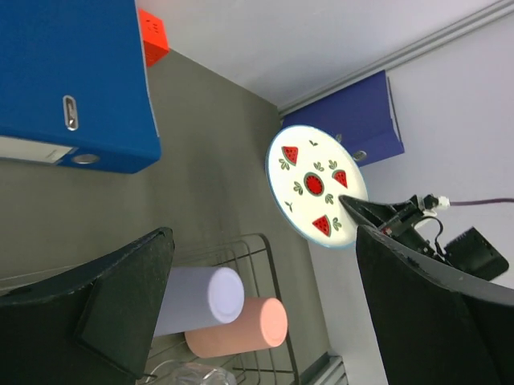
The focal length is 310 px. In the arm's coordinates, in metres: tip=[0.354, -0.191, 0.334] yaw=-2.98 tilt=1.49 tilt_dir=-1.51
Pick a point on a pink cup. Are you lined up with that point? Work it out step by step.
Pink cup: pixel (259, 328)
Where the gripper would land if lowered straight down: (11, 312)
Gap right in the picture ≈ 0.219 m
Gap up in the picture ≈ 0.003 m
Picture right, in the arm's axes = (cos(yaw), sin(yaw)) = (cos(-2.98), sin(-2.98)) = (-0.987, -0.161)
Picture up, in the arm's axes = (-sin(yaw), cos(yaw)) = (0.161, -0.987)
Move = gap right × picture right + gap up × picture up = 0.219 × (-0.987, -0.161) + 0.003 × (0.161, -0.987) = (-0.216, -0.038) m
New position = tip + move = (0.354, -0.191) + (-0.216, -0.038) = (0.138, -0.229) m
Length of the move = √((-0.216)² + (-0.038)²) = 0.219 m
Lined up (within 0.02 m)? 0.219 ≥ 0.02, so no
